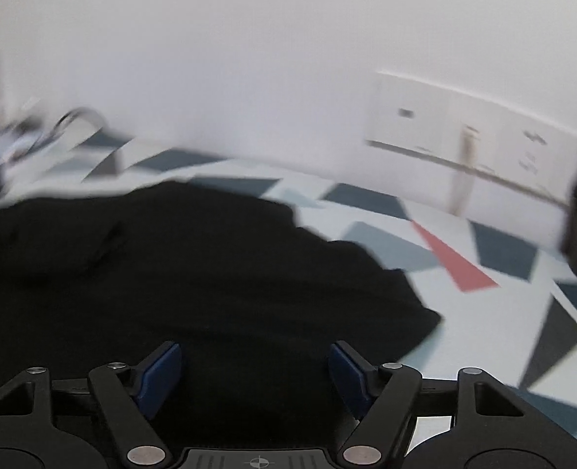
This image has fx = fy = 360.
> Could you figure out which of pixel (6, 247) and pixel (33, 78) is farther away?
Pixel (33, 78)
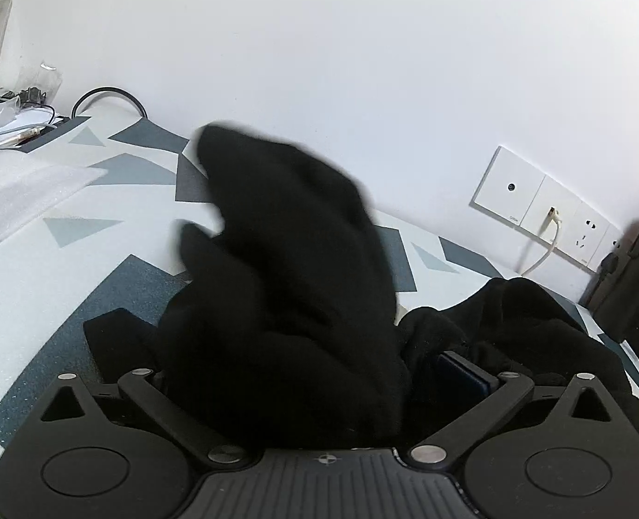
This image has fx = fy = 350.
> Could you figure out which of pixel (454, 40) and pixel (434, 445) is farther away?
Pixel (454, 40)
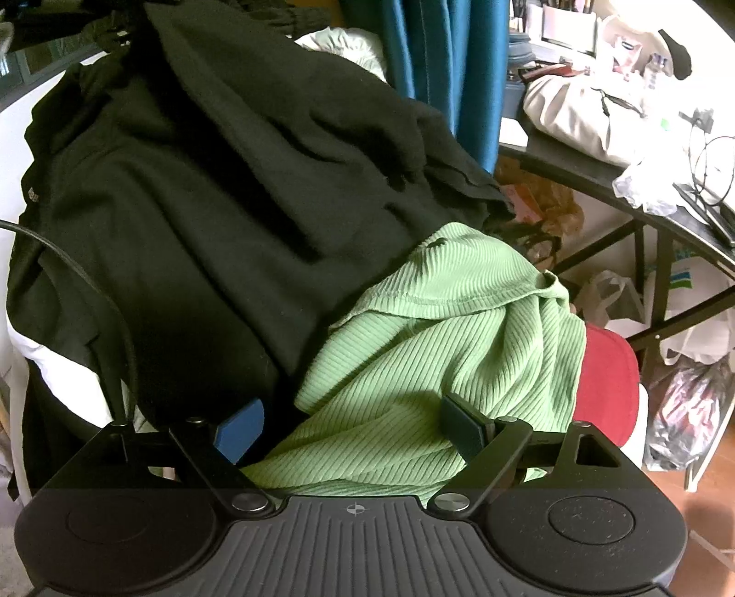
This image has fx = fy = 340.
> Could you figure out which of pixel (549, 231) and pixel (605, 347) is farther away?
Pixel (549, 231)
